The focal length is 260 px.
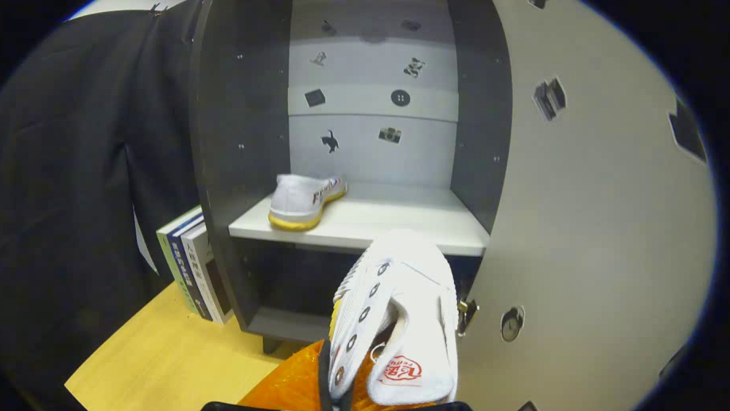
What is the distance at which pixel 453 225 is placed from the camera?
328 mm

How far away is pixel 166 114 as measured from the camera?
52.8 cm

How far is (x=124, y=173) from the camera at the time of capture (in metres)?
0.548

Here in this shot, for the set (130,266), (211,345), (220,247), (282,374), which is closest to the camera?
(282,374)

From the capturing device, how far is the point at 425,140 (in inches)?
19.91

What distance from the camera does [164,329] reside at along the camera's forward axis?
38.8 cm

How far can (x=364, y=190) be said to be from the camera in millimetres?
485

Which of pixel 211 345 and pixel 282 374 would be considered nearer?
pixel 282 374

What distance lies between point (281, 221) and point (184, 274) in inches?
12.36

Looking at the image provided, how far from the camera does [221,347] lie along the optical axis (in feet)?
1.259

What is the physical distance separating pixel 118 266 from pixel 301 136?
73.2 centimetres

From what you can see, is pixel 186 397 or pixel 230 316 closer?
pixel 186 397

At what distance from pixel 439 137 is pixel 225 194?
41.0 centimetres

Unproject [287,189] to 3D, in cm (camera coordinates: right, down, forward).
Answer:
(-8.9, -2.3, 29.2)

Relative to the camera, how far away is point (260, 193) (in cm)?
40.1

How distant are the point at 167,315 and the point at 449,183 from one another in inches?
29.27

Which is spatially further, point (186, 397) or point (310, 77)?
point (310, 77)

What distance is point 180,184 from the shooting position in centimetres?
58.9

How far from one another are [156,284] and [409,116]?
998 millimetres

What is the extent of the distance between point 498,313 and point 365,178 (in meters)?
0.406

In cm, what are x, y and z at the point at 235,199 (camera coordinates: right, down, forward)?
(-17.2, -1.4, 32.0)

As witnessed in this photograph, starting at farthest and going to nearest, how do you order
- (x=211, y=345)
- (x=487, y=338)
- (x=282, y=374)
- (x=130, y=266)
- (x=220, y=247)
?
(x=130, y=266) → (x=211, y=345) → (x=220, y=247) → (x=487, y=338) → (x=282, y=374)

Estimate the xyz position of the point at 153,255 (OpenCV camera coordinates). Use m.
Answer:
(-0.720, 0.169, 0.658)
